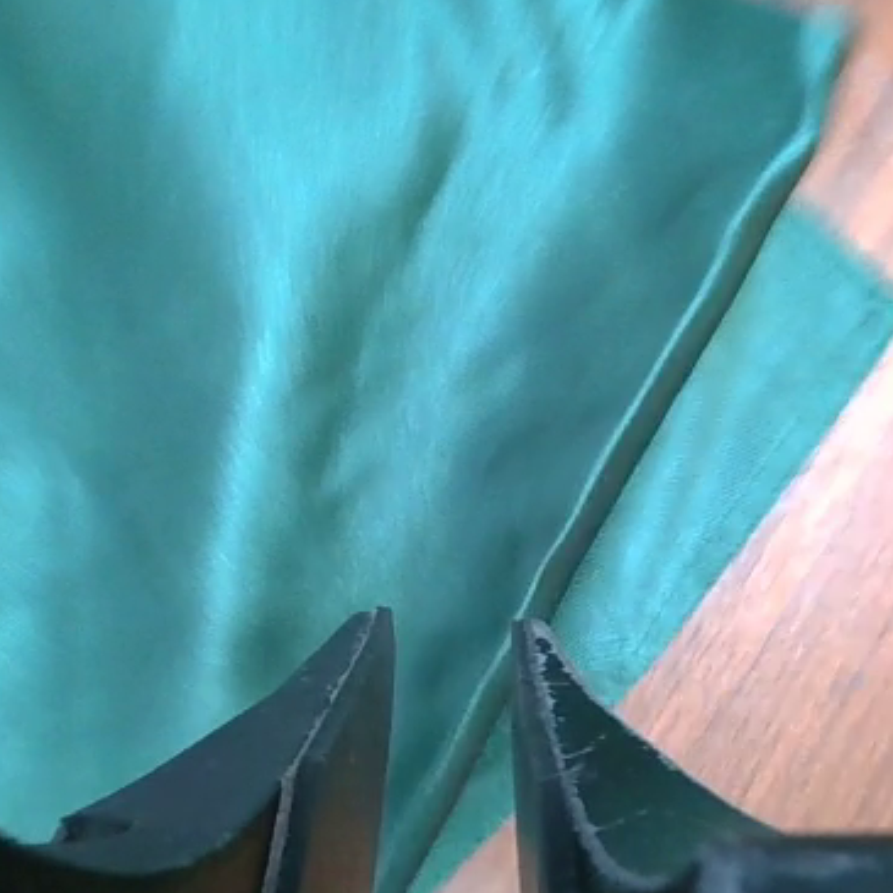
Query: How big is the sideways gap from the hand to the cloth at (218, 267), and which way?
Result: Left by 0.048 meters.
Query: Report the depth value at the cloth at (218, 267).
Result: Roughly 0.192 meters.
